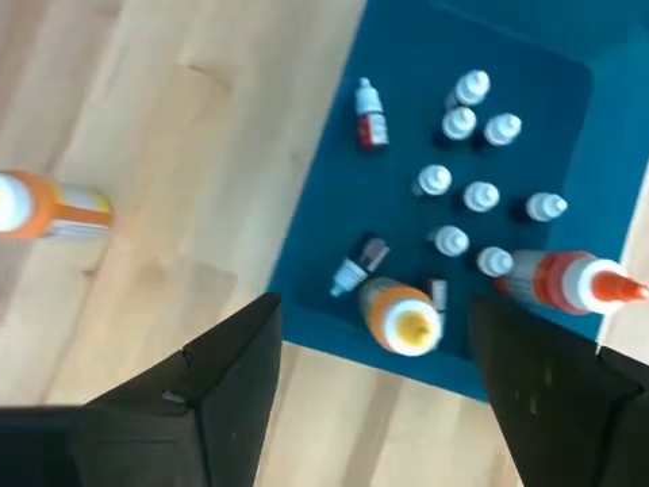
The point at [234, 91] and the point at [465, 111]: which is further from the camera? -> The point at [234, 91]
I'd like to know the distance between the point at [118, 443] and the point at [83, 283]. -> Approximately 29 centimeters
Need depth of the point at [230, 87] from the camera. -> Approximately 30 centimeters
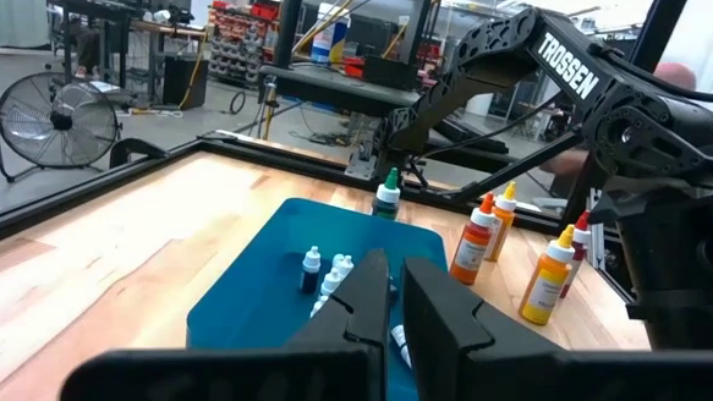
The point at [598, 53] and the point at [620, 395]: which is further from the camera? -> The point at [598, 53]
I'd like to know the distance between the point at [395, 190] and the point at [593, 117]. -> Approximately 34 centimeters
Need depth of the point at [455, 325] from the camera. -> Approximately 6 centimeters
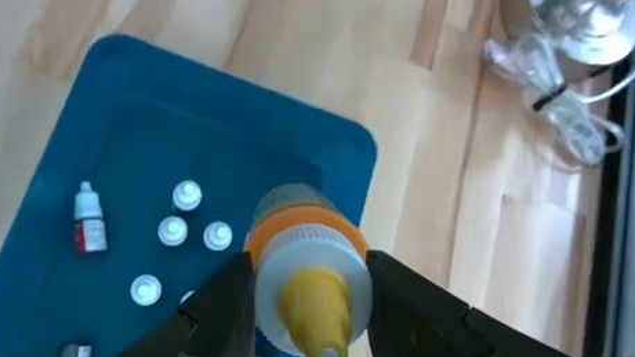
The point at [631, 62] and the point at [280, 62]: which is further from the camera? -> The point at [631, 62]
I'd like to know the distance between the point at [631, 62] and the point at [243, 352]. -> Approximately 50 centimeters
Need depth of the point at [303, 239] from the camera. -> Approximately 10 centimeters
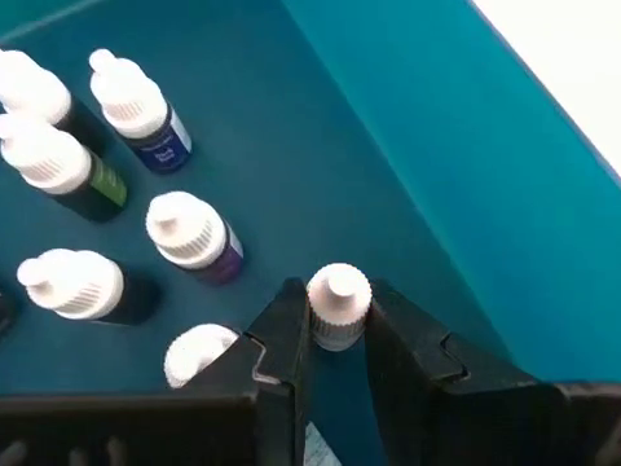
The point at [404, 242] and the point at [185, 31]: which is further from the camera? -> The point at [185, 31]
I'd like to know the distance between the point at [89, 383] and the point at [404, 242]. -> Approximately 11 centimeters
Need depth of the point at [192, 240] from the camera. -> Approximately 10 centimeters
